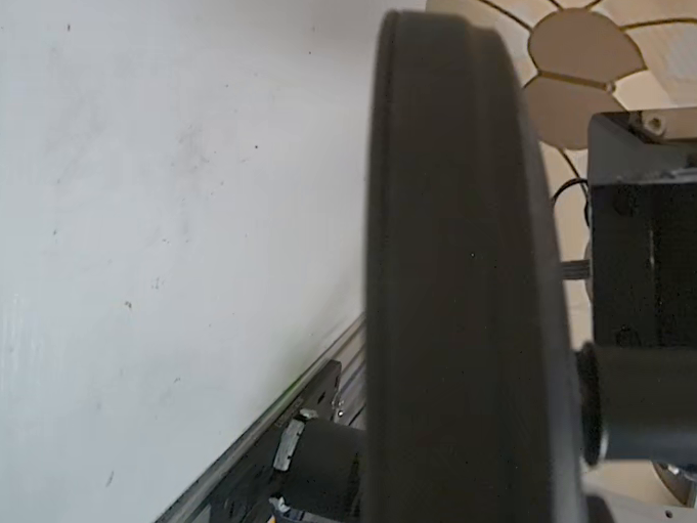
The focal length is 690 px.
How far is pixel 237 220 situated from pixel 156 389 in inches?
3.71

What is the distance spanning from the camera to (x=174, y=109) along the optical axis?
343 mm

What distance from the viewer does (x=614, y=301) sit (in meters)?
0.229

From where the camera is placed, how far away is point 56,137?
0.922 ft

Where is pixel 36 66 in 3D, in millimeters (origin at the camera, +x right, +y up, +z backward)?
(-106, 67, -262)

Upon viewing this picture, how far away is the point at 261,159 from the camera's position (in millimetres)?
434

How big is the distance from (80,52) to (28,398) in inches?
5.01

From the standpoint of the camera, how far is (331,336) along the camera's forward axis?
64.7cm

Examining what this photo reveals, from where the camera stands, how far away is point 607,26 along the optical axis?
0.700 m

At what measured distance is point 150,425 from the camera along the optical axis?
400 mm

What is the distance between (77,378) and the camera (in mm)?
334

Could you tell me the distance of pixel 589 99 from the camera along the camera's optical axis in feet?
2.388

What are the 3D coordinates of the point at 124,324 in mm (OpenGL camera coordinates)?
(-98, -24, -354)

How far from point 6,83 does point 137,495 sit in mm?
228

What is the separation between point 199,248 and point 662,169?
26.4 centimetres

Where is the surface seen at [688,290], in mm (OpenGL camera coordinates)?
(114, -10, -216)

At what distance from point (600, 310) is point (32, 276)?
21.1cm
